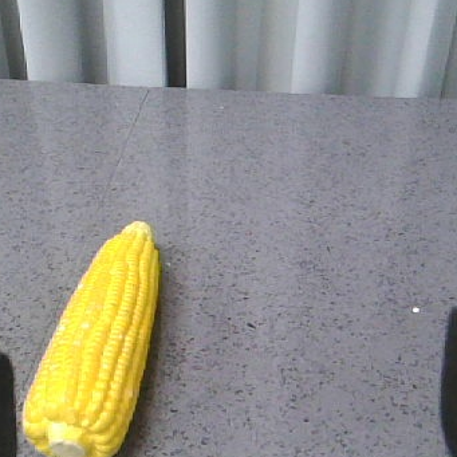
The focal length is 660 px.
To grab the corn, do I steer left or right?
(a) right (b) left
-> (b) left
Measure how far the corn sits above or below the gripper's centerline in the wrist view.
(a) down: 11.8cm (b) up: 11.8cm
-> (a) down: 11.8cm
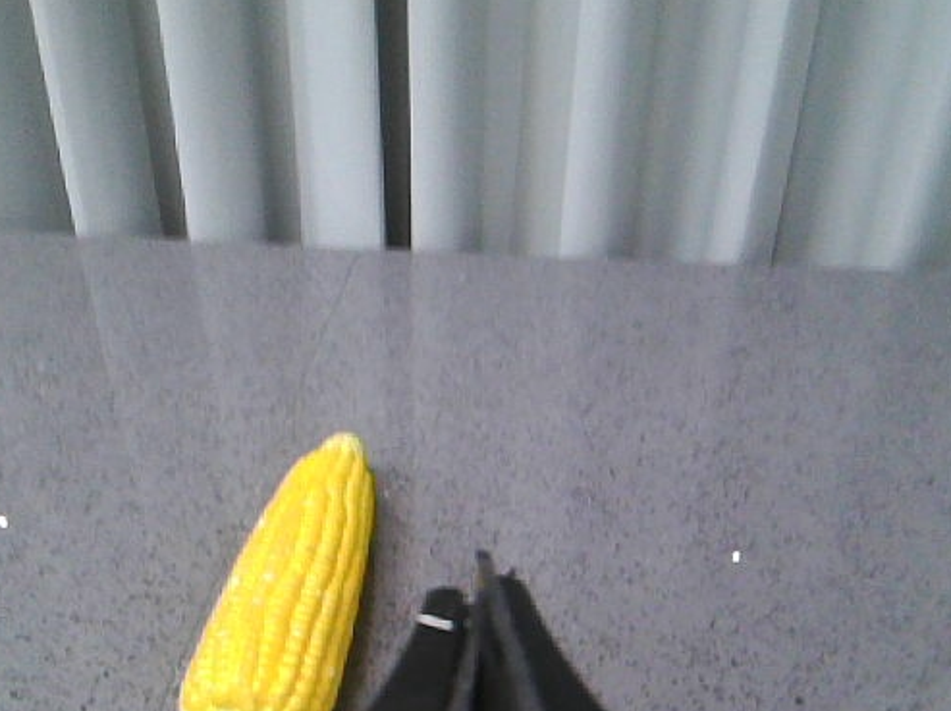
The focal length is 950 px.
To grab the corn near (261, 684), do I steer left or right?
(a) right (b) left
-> (b) left
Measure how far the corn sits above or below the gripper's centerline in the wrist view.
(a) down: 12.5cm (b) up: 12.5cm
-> (a) down: 12.5cm
